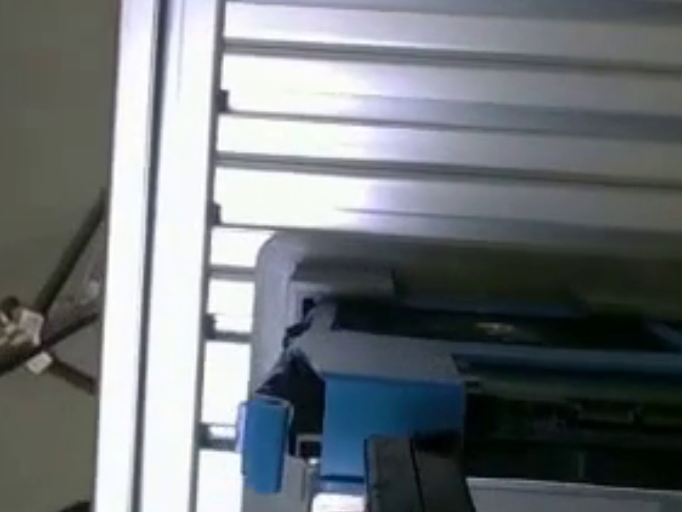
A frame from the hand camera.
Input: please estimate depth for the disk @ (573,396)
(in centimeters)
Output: 19.6 cm
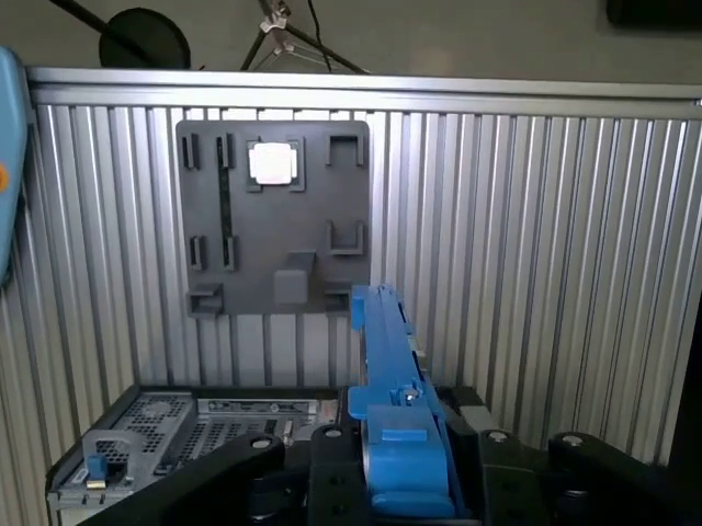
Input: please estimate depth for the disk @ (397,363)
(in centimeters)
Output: 15.6 cm
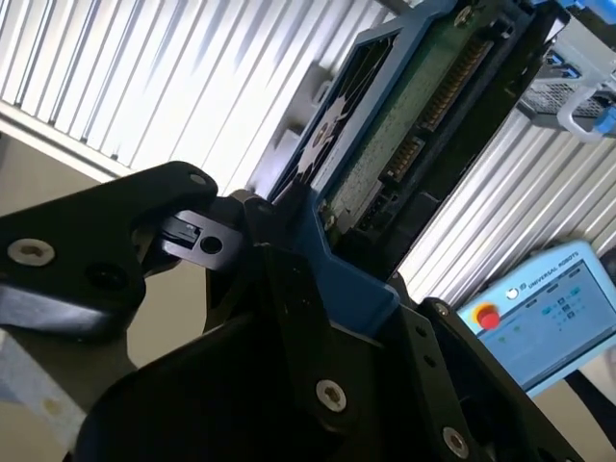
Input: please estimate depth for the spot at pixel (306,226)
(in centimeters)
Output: 12.8 cm
